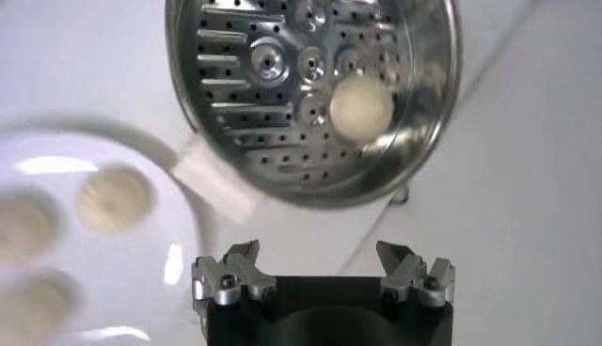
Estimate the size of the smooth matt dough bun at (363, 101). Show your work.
Actual size ≈ 7.3 cm
Opposite edges: (351, 140), (372, 77)
Size in the image = √((372 - 351)² + (140 - 77)²) = 66 px
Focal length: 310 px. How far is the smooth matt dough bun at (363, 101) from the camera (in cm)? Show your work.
Distance = focal length · actual size / size in the image = 310 · 7.3 / 66 = 34.3 cm
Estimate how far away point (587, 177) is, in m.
0.672
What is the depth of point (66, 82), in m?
0.388
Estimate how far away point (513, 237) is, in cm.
61.6
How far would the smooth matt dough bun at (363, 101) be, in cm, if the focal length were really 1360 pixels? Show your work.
Distance = focal length · actual size / size in the image = 1360 · 7.3 / 66 = 150.4 cm
